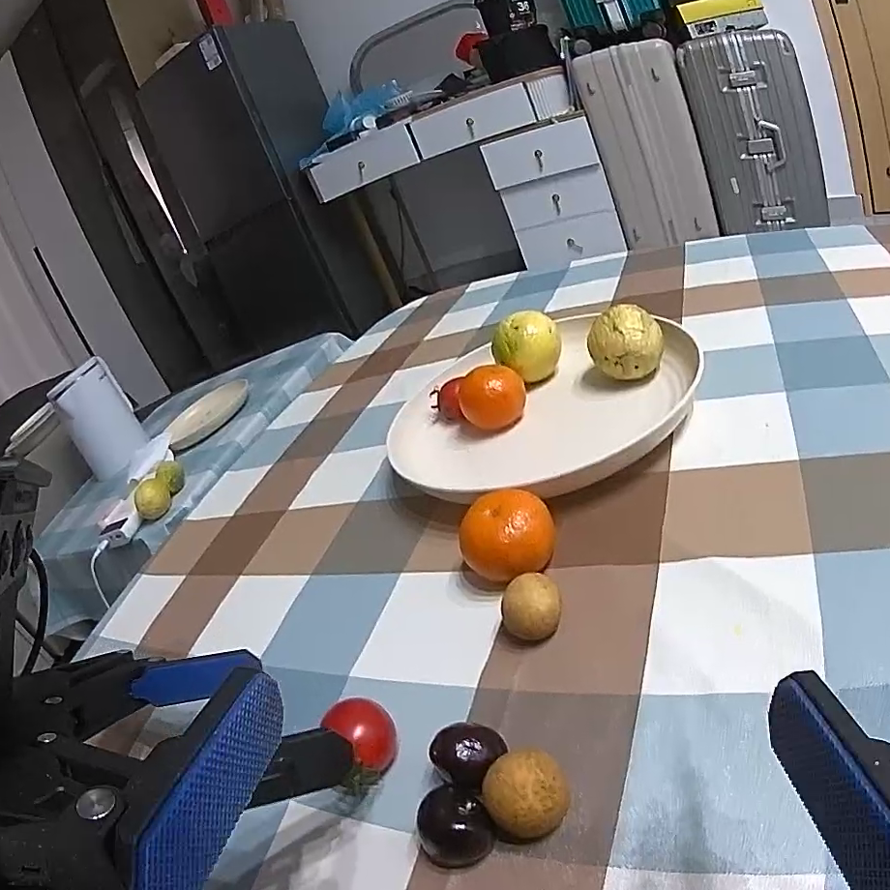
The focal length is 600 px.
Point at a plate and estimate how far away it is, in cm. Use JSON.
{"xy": [586, 427], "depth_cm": 33.8}
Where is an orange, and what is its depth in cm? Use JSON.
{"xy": [506, 531], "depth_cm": 24.7}
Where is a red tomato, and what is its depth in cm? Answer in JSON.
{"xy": [355, 720], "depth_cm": 19.7}
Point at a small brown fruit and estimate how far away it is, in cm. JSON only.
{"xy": [522, 789], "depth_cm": 15.8}
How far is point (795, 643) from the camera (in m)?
0.192
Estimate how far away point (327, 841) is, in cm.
18.7
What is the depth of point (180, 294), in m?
2.252
